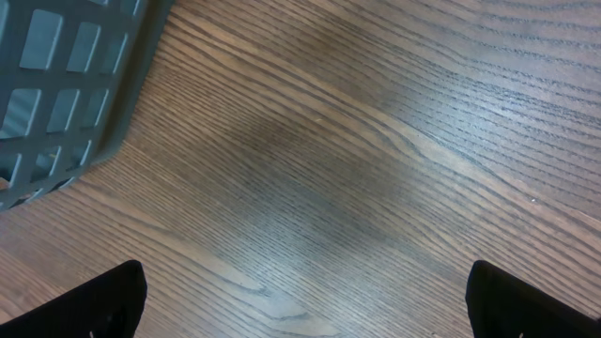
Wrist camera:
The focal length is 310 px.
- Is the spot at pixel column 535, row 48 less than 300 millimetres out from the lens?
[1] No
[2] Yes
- 2
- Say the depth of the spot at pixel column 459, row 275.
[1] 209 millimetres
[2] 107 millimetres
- 1
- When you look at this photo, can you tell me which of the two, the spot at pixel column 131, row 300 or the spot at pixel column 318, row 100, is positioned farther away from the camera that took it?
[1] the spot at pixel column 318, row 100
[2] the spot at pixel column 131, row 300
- 1
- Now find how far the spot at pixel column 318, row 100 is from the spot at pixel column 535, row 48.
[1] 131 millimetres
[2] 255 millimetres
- 1
